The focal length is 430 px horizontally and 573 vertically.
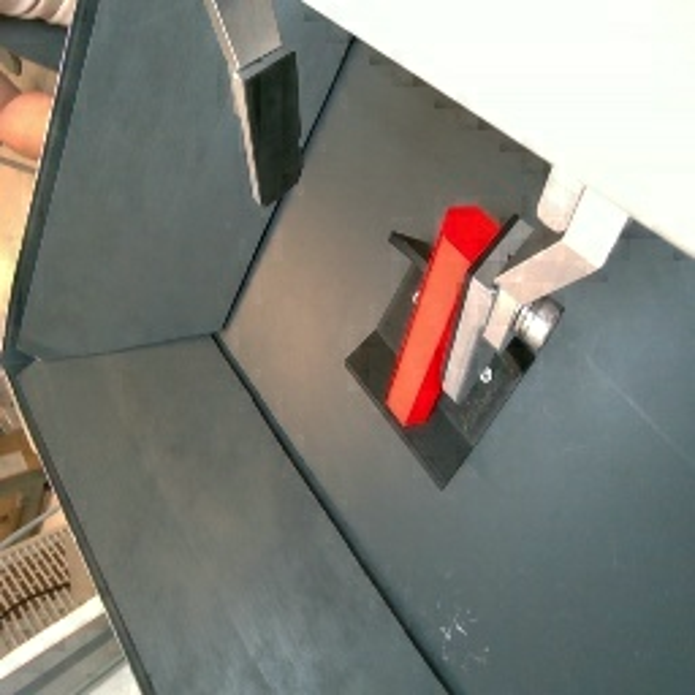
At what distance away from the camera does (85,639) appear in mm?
426

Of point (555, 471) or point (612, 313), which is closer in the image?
point (612, 313)

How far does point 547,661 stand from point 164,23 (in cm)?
53.0

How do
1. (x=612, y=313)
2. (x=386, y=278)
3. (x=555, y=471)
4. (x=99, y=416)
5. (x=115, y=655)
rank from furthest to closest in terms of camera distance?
(x=99, y=416) → (x=115, y=655) → (x=386, y=278) → (x=555, y=471) → (x=612, y=313)

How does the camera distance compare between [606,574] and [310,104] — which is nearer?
[606,574]

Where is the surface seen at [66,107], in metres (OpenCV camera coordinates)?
(-0.269, -0.177, 0.412)

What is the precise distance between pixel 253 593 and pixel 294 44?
1.296 ft

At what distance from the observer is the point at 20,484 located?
161.5 cm

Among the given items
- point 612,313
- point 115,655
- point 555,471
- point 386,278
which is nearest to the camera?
point 612,313

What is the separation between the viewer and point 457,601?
15.13 inches

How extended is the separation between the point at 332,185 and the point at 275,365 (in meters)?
0.16

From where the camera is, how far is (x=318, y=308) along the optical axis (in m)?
0.44

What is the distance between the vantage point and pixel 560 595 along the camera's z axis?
0.34 meters

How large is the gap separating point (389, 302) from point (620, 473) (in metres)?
0.21

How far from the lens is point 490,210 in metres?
0.35

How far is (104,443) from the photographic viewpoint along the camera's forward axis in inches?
18.34

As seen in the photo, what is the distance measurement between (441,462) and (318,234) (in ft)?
0.68

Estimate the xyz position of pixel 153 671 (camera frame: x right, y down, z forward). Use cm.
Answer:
(-17.2, 22.5, 38.8)

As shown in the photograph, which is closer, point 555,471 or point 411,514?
point 555,471

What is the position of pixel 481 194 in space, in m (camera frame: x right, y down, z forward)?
(0.118, -0.096, 0.352)

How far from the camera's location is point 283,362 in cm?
46.9

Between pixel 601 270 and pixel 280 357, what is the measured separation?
12.12 inches

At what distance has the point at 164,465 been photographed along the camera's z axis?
458 mm
